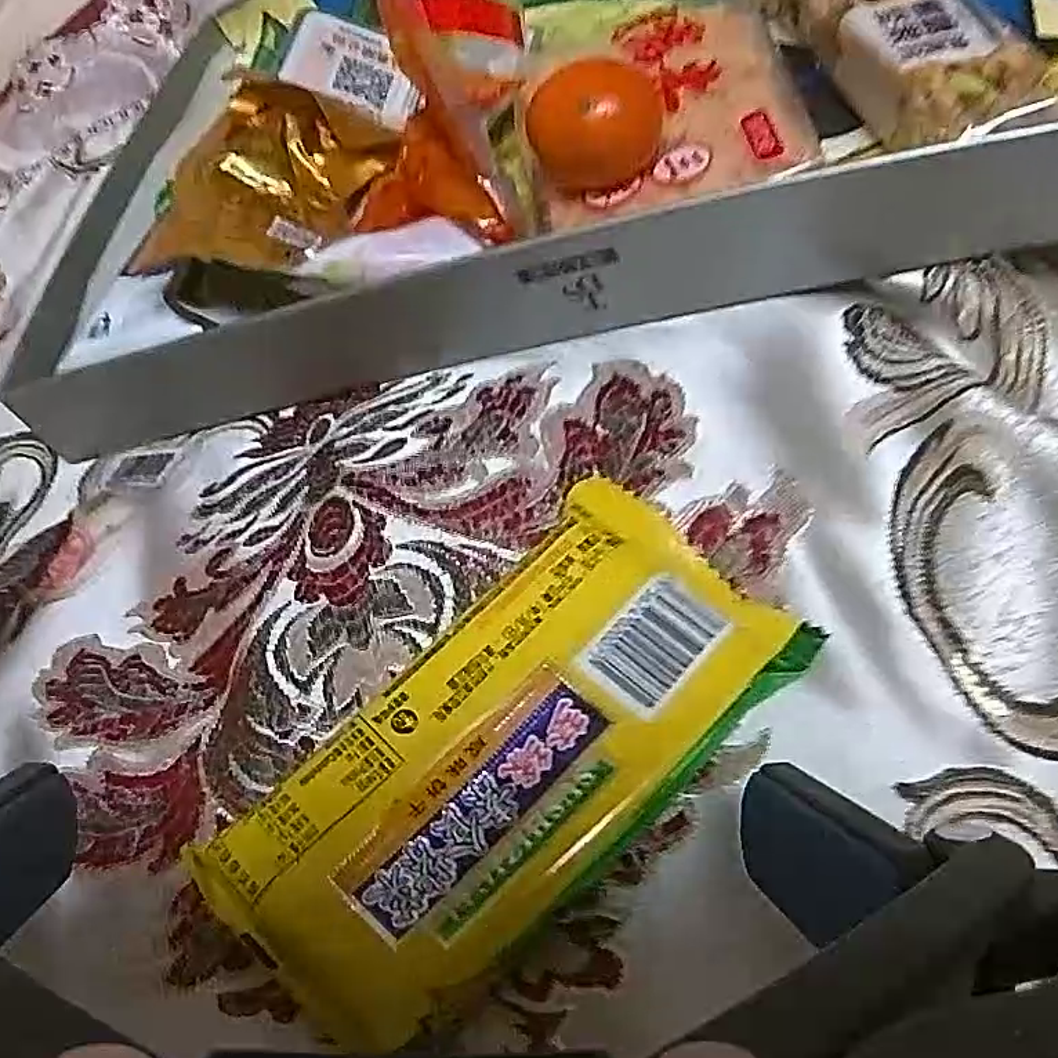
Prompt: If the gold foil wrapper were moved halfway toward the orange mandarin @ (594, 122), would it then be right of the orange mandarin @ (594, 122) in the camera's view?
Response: No

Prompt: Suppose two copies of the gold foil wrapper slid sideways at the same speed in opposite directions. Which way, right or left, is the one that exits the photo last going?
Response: Right

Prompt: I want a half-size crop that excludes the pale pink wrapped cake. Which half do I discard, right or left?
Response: Right

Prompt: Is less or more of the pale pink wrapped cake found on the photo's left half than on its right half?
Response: Less

